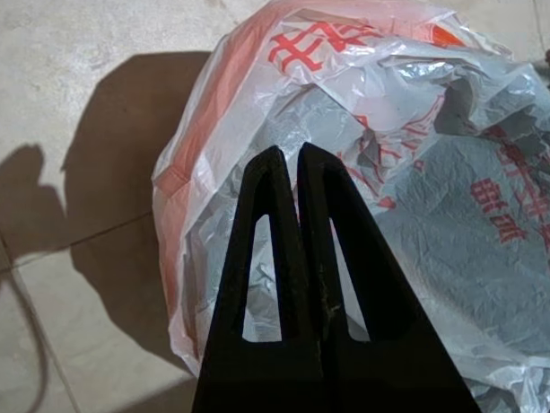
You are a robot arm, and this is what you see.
How far is the new bag at (455,236) from where the picture was taken?
=> 41.9 cm
From this vantage point, how far off is point (228,140)?
=> 25.3 cm
Can you tell how far point (511,317) is from the camera?
=> 38.8 cm
